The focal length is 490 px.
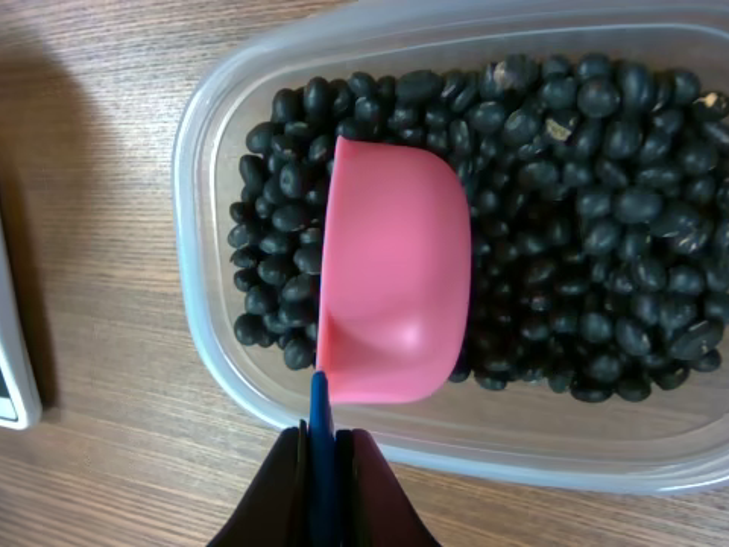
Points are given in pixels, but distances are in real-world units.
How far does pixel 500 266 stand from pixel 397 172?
1.74 inches

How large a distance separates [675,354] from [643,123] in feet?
0.197

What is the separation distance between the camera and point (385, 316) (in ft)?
0.400

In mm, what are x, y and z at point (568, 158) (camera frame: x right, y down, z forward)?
(54, -31, 136)

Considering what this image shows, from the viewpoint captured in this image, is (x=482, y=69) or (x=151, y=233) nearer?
(x=482, y=69)

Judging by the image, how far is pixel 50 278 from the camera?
26.6 centimetres

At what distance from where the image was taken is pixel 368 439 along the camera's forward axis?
8.6cm

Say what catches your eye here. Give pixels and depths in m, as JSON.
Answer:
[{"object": "scoop", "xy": [397, 289], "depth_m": 0.123}]

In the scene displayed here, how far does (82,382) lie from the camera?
277mm

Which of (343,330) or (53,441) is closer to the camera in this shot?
(343,330)

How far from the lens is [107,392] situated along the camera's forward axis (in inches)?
10.74

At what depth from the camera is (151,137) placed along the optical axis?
226 mm

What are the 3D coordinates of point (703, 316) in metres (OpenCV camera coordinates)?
(0.086, 0.011, 0.131)

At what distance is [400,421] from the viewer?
217 millimetres

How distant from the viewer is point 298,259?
5.87 inches

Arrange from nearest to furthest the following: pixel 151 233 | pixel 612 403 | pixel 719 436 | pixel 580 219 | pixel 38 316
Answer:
pixel 719 436 → pixel 580 219 → pixel 612 403 → pixel 151 233 → pixel 38 316

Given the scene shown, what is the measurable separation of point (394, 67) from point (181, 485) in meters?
0.248

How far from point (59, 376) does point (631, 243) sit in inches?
11.84
